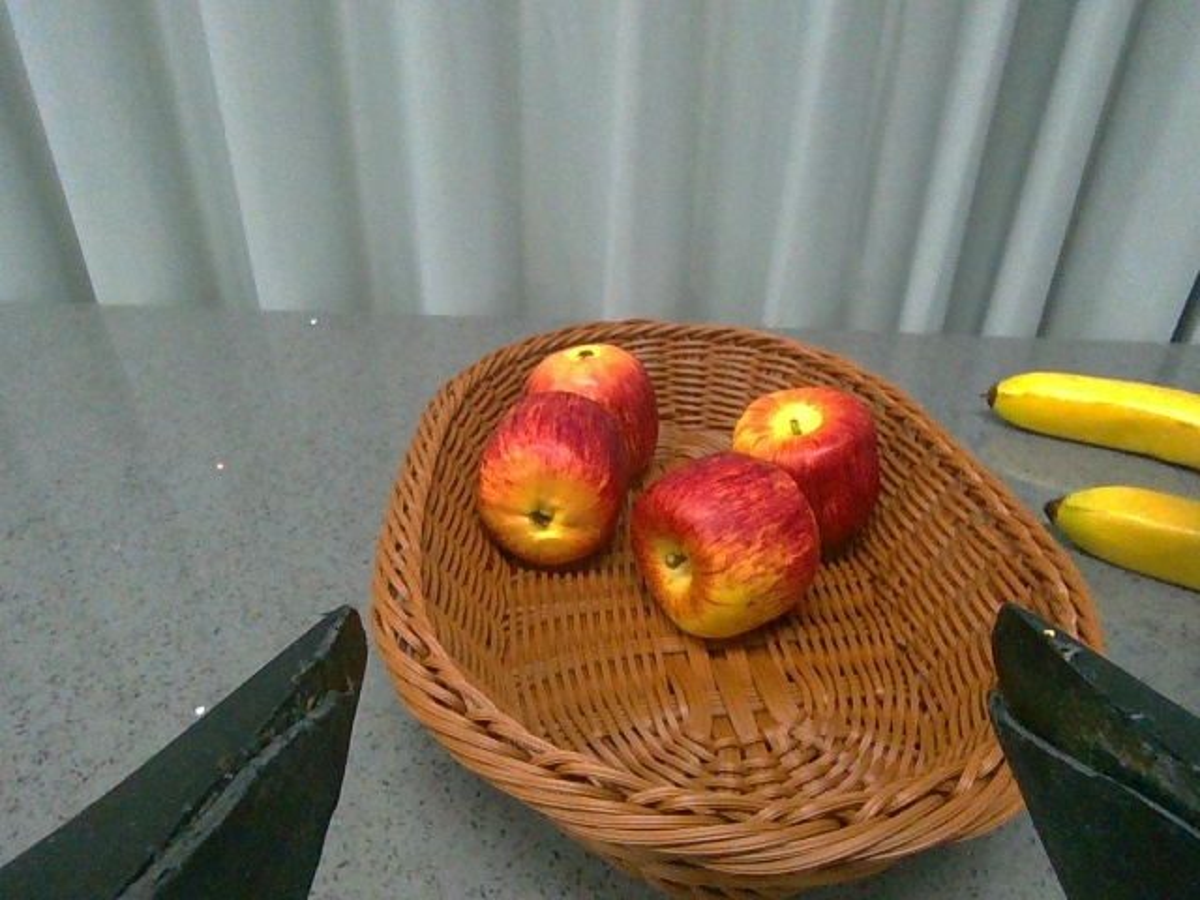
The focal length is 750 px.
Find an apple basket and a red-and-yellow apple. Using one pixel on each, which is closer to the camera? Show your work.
Apple basket: at (777, 760), depth ≈ 24.4 cm
Red-and-yellow apple: at (555, 464), depth ≈ 29.8 cm
Depths: 24.4 < 29.8
Closer: apple basket
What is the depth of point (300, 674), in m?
0.082
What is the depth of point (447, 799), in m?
0.240
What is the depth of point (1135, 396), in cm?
45.5
